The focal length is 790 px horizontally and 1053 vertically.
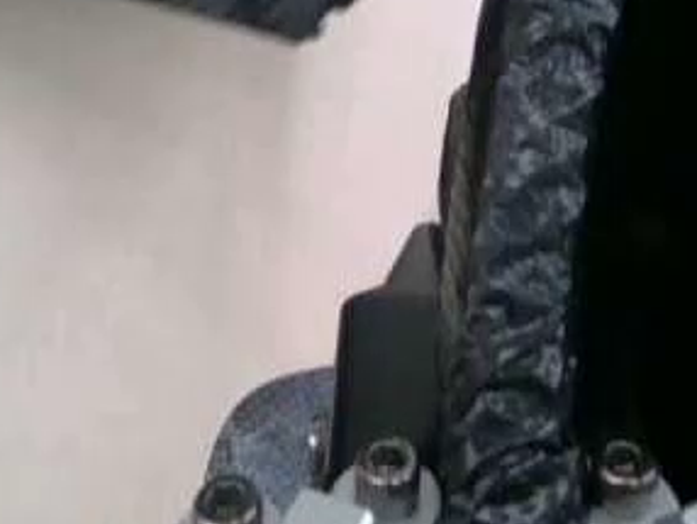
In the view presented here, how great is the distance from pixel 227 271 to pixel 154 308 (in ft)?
0.142

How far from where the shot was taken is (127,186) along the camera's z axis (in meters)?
0.405

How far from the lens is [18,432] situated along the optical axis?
0.416m

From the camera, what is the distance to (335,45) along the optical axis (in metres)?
0.439

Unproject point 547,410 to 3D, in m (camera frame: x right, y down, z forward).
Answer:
(0.023, 0.013, 0.091)

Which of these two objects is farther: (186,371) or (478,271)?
(186,371)

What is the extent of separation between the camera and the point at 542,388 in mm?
91

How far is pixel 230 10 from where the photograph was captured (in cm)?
32.2

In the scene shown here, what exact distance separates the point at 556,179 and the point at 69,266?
1.142ft

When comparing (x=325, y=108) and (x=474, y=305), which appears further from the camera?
(x=325, y=108)

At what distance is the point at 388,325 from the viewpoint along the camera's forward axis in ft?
0.398

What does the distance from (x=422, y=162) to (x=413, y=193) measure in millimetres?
16

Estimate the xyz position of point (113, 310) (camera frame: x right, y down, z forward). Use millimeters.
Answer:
(-123, 19, 423)

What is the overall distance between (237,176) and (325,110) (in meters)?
0.057

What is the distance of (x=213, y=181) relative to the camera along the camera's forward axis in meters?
0.430

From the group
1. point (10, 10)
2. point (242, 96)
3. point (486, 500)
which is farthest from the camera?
point (242, 96)

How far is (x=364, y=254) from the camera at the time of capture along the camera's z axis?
495 mm
